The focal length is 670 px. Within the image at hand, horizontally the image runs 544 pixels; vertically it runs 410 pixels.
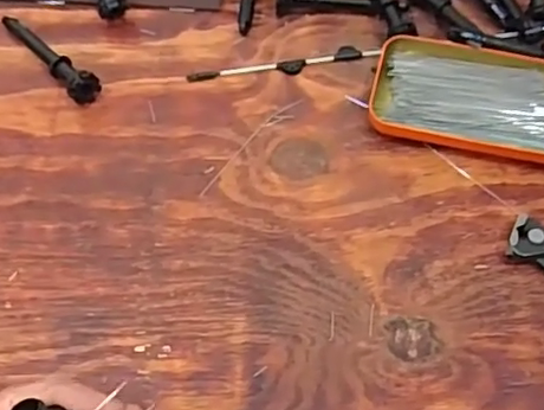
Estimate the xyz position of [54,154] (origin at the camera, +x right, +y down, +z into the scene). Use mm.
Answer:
(-137, -31, 451)

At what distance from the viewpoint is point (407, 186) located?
1.382 ft

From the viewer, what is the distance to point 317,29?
1.629 ft

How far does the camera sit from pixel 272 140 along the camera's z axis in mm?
446

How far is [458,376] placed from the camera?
0.357 meters

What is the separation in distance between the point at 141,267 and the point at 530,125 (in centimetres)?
26.4

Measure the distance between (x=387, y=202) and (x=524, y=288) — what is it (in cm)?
9.9

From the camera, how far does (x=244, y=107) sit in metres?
0.463

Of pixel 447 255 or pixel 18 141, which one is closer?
pixel 447 255

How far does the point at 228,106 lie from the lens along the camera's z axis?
1.521ft

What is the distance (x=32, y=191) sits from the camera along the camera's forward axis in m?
0.436

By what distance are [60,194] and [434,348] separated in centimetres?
24.8

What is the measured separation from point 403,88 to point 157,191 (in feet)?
0.583

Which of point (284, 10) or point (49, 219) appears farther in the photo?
point (284, 10)

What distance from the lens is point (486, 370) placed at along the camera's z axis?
35.6cm

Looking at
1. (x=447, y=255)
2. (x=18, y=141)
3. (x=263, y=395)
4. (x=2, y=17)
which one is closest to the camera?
(x=263, y=395)

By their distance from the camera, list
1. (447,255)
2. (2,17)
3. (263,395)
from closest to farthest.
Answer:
1. (263,395)
2. (447,255)
3. (2,17)

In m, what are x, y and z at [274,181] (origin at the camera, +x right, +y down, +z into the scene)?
(0.003, -0.014, 0.429)

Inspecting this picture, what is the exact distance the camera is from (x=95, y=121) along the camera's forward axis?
0.463 metres

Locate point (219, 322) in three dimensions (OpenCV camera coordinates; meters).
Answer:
(-0.029, 0.068, 0.382)

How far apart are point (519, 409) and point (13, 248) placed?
1.013ft

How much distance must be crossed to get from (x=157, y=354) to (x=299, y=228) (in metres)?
0.112

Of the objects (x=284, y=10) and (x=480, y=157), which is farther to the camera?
(x=284, y=10)
